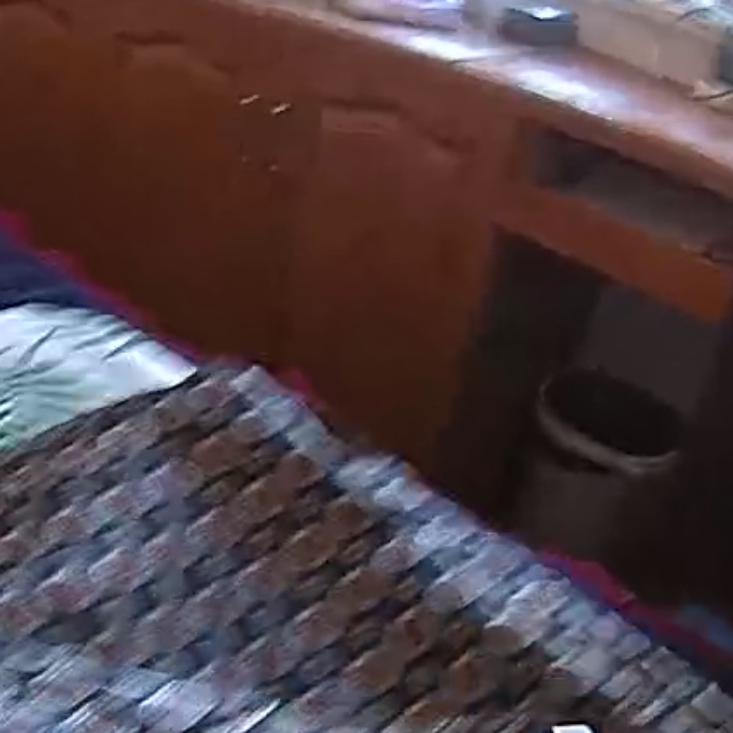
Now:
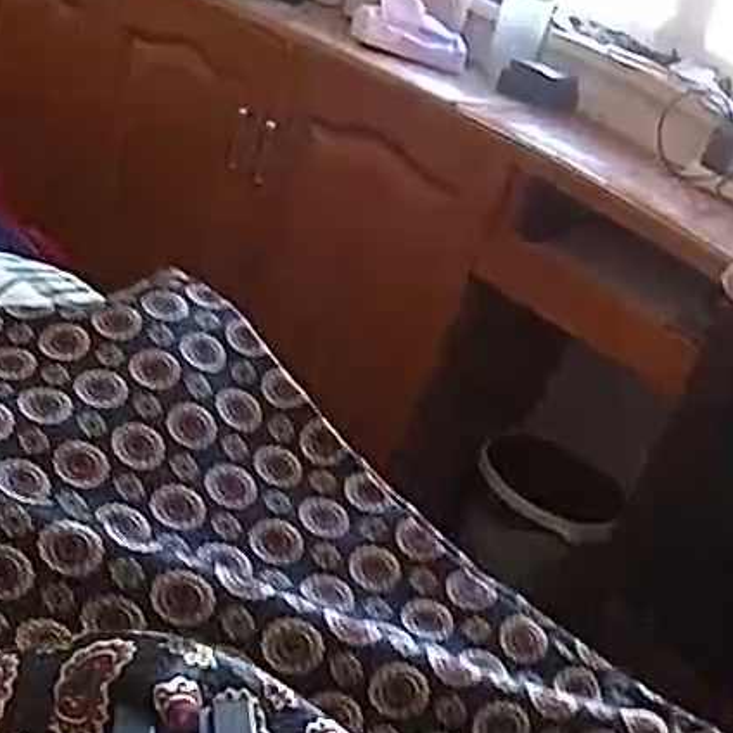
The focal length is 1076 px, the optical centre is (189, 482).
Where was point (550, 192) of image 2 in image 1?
[564, 139]
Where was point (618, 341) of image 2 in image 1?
[654, 276]
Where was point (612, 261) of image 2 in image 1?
[637, 197]
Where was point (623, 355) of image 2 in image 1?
[661, 289]
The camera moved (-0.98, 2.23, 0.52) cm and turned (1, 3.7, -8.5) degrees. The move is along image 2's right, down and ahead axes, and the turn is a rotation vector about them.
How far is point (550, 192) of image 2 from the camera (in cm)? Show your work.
Match in image 1: (564, 139)
Lens distortion: too large to triangulate
Depth by eye ≈ 123.8 cm
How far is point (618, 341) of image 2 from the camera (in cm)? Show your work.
Match in image 1: (654, 276)
Lens distortion: too large to triangulate
Depth by eye ≈ 118.1 cm
